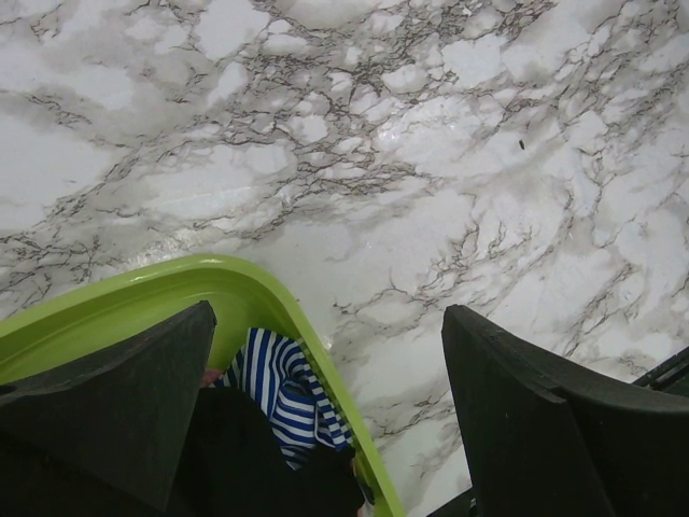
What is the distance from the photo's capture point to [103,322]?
0.308 m

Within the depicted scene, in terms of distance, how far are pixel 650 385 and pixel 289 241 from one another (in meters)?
0.409

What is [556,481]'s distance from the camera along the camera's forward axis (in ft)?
0.240

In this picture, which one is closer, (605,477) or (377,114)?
(605,477)

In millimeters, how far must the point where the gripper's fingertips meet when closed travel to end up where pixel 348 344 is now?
217

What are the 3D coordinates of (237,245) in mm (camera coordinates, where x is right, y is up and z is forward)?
(-87, 15, 333)

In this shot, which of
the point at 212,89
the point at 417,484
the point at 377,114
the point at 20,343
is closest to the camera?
the point at 20,343

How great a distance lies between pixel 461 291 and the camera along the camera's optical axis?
38.1cm

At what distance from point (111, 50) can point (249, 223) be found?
158mm

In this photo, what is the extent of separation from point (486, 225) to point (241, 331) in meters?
0.232

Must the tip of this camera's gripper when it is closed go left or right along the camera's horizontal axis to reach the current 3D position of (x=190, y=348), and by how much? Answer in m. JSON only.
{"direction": "left", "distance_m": 0.041}

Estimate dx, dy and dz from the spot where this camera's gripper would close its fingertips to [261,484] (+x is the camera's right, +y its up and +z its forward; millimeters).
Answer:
(-50, -126, 126)

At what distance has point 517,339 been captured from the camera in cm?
10.8

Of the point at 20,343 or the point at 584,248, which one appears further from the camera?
the point at 584,248

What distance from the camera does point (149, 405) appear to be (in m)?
0.100

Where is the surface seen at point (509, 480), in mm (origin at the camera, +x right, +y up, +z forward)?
(36, -48, 92)

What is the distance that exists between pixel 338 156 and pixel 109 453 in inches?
11.60

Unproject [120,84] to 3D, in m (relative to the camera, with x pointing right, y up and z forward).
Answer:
(-0.166, 0.131, 0.306)

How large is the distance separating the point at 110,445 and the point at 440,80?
36.3 centimetres

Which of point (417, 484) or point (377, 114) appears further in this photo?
point (417, 484)

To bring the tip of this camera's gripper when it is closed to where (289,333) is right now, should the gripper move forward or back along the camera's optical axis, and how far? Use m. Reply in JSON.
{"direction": "forward", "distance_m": 0.162}

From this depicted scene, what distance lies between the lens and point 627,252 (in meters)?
0.420

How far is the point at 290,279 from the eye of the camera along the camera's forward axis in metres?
0.345

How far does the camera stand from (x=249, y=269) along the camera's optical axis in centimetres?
25.8

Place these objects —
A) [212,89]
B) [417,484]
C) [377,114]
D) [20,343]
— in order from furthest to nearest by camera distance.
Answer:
[417,484], [377,114], [212,89], [20,343]

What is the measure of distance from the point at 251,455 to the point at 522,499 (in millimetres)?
232

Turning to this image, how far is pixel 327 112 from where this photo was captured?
1.121 feet
